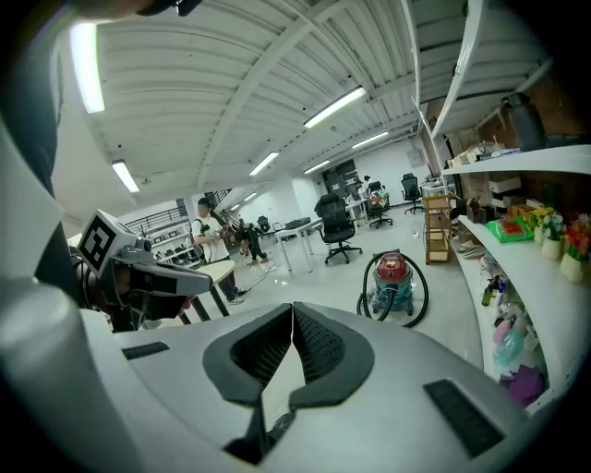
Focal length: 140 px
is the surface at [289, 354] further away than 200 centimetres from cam No
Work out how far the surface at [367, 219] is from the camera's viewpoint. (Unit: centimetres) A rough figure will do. About 426 centimetres
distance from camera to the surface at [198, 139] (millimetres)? About 2019 millimetres
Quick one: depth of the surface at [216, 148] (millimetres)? About 2287 millimetres
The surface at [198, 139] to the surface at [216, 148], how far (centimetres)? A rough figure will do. About 40 centimetres
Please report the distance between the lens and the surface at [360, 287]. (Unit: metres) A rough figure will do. About 1.51 metres
